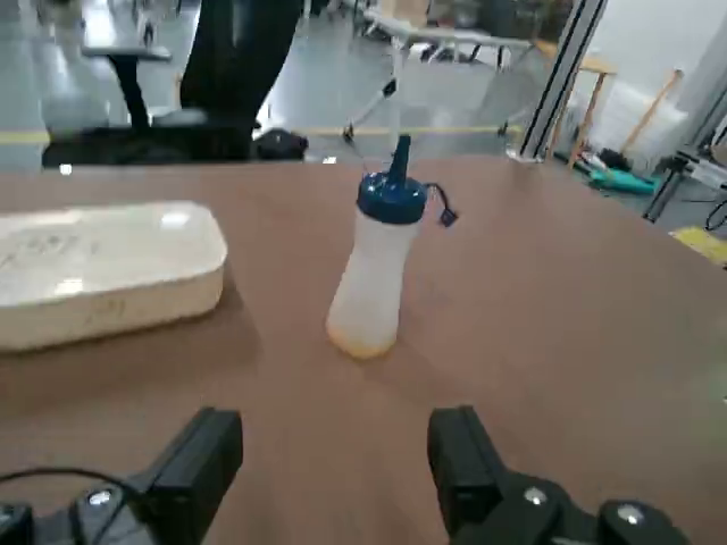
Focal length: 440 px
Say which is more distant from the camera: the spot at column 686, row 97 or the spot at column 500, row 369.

The spot at column 686, row 97.

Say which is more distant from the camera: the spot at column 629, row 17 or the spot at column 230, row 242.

The spot at column 629, row 17.

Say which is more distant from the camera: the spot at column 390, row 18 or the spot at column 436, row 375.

The spot at column 390, row 18.

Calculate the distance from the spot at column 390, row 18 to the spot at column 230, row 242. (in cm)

221.8 cm.

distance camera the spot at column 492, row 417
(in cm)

37.8 cm.

